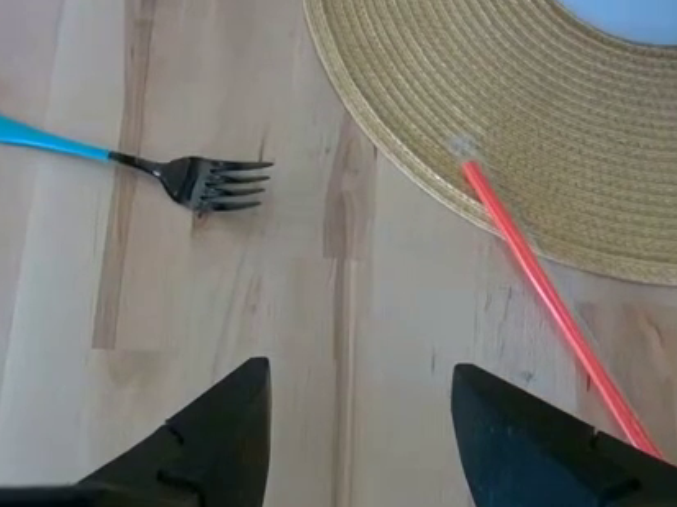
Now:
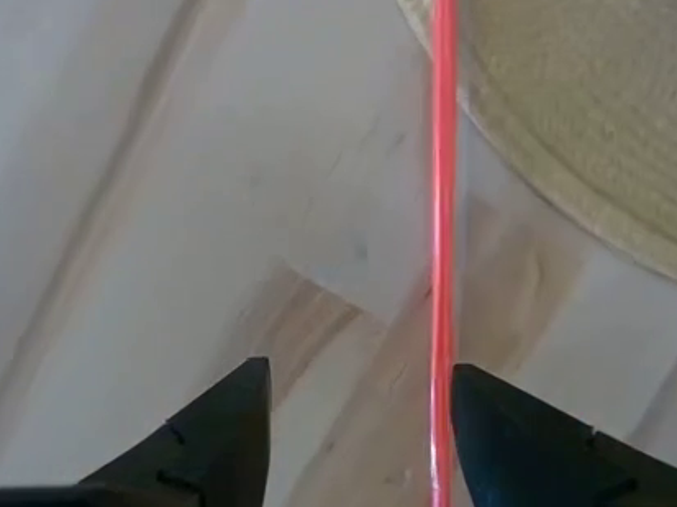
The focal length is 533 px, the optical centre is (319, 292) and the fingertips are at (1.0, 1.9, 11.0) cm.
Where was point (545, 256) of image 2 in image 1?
[652, 317]
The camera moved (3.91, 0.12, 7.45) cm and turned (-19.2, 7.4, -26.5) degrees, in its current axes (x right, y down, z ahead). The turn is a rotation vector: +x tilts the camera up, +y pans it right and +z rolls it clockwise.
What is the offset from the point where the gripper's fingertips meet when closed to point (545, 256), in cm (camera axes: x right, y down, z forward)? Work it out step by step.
Same point in image 1: (652, 317)
Lens distortion: small, but the point shifts too little to triangulate reliably
Estimated depth ≈ 16.7 cm
Right of the camera = (x − centre x) × depth / focal length = (545 − 319) × 16.7 / 533 = 7.1 cm
Down from the camera = (y − centre y) × depth / focal length = (256 − 292) × 16.7 / 533 = -1.1 cm
Offset = (right, down, depth) − fingertips = (7.1, -1.1, 16.7) − (1.0, 1.9, 11.0) = (6.1, -3.0, 5.7) cm
Between the fingers? no
